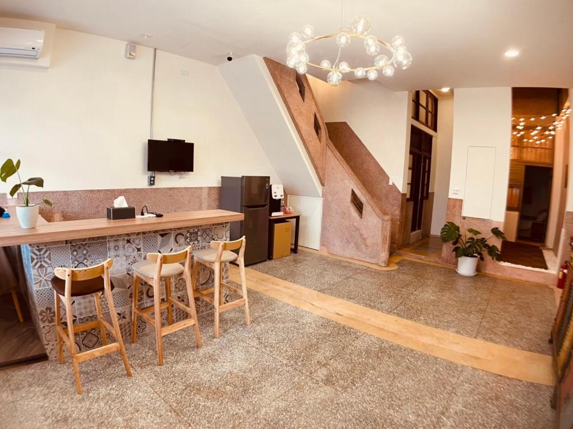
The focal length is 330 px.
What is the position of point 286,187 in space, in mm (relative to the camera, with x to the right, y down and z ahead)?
(0, -572, 6848)

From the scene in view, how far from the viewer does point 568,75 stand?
4.49 metres

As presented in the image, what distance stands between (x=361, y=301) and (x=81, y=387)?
3.05 m

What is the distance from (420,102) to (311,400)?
6.76 m

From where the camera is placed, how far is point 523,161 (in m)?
7.72

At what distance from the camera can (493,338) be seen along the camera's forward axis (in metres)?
3.42

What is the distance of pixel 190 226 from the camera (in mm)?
3282

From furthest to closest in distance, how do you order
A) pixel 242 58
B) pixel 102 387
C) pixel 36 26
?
pixel 242 58, pixel 36 26, pixel 102 387

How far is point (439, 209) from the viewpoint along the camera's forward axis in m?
8.45

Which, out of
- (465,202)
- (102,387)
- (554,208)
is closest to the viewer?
(102,387)

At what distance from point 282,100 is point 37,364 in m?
4.40

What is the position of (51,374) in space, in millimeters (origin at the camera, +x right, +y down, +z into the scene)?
(-1830, 1246, 2560)

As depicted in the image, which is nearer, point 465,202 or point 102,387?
point 102,387

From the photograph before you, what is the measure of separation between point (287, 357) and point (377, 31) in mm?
3501

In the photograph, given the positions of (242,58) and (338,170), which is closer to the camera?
(242,58)

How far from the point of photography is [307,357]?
2910mm

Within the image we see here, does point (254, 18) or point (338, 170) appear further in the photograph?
point (338, 170)

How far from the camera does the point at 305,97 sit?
18.7ft

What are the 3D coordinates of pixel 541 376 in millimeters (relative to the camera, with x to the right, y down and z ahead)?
(2192, 1394, 2820)

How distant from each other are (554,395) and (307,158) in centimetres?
443

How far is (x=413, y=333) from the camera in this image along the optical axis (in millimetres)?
3429

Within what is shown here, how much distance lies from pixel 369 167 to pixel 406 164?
73 centimetres

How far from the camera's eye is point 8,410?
85.8 inches
